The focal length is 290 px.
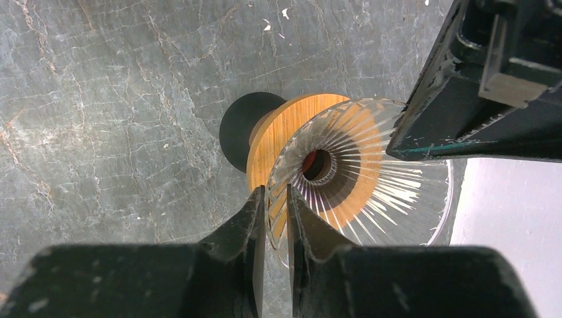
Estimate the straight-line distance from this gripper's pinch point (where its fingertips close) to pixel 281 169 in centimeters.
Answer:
2.2

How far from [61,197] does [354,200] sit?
10.20 inches

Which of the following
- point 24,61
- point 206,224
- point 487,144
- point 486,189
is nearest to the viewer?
point 487,144

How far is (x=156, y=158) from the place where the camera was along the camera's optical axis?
0.284 metres

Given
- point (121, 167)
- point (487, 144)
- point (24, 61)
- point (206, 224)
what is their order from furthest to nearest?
1. point (206, 224)
2. point (121, 167)
3. point (24, 61)
4. point (487, 144)

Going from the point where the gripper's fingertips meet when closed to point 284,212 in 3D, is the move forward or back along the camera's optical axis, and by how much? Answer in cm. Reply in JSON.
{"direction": "forward", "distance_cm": 2.4}

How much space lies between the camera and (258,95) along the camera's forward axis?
0.307 metres

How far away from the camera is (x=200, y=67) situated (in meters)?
0.279

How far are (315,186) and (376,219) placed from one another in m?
0.045

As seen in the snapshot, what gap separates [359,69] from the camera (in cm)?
35.2

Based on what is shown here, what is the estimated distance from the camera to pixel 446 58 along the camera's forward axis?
0.256 ft

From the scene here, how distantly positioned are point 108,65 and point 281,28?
17.1cm

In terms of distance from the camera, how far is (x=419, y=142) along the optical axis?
0.130m

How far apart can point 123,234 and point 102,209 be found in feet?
0.113

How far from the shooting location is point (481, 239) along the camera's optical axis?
50.1 centimetres

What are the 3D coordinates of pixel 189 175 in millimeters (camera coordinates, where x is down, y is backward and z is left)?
(17, -302, 95)

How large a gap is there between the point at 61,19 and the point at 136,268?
0.925ft

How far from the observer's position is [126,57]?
0.828 feet

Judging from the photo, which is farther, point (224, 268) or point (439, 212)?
point (439, 212)

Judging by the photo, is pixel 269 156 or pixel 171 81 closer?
pixel 269 156

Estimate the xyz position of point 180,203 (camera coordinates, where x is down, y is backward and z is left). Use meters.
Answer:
(0.047, -0.306, 0.106)

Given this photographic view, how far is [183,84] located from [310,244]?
245mm

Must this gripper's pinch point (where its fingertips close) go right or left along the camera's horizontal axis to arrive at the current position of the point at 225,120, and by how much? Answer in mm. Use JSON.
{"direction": "left", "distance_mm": 55}

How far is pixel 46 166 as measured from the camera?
249mm

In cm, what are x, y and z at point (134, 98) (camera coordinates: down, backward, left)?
(-5.7, -26.3, 13.3)

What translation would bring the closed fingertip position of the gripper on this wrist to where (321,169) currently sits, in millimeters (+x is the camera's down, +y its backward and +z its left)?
(-10, -48, -30)

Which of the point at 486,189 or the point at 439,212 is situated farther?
the point at 486,189
